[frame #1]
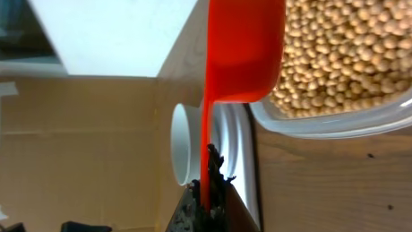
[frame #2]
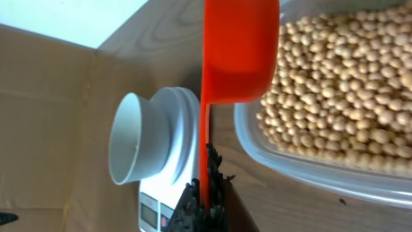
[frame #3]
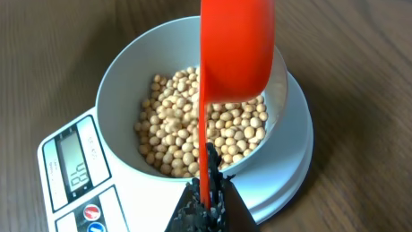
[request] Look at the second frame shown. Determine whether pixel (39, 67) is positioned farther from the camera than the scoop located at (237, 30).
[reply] yes
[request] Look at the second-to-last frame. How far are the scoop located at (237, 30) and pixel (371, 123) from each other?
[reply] about 10.3 cm
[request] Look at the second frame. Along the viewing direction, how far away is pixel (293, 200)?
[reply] about 25.0 cm
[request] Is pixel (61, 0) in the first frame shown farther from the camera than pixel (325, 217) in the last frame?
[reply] yes
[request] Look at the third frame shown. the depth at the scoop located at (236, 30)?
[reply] about 11.2 cm
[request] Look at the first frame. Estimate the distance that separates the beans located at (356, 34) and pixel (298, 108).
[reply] about 6.2 cm
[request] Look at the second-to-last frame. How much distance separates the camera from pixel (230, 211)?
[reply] about 7.2 cm
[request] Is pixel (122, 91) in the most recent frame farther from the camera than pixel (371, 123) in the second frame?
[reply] yes
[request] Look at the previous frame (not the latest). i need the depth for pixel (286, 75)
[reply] about 19.6 cm
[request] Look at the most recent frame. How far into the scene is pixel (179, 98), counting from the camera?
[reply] about 20.9 cm
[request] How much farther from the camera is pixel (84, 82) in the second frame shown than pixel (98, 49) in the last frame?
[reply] 77.8 cm
